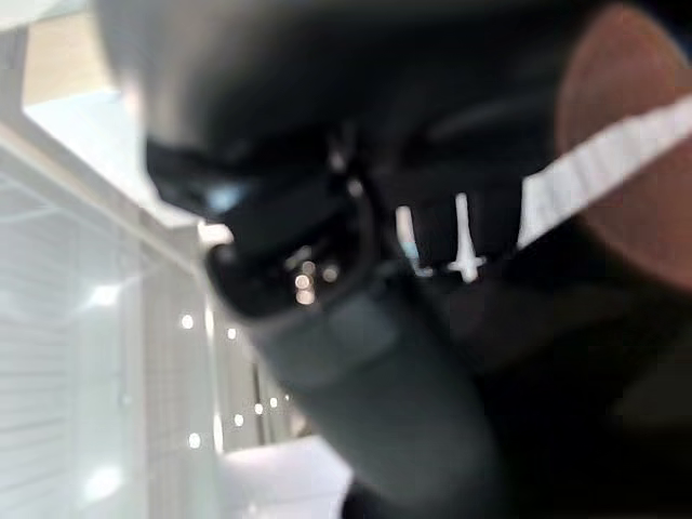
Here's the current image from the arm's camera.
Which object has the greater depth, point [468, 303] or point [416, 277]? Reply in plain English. I think point [468, 303].
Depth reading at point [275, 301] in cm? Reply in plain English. The camera is 6.5 cm from point [275, 301].
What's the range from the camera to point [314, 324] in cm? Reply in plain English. 6.3 cm.
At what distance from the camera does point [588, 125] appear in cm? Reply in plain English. Maybe 6.8 cm.
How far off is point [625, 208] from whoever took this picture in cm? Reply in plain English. The camera is 7.8 cm from point [625, 208].
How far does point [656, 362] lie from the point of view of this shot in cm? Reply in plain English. That's 7.3 cm.
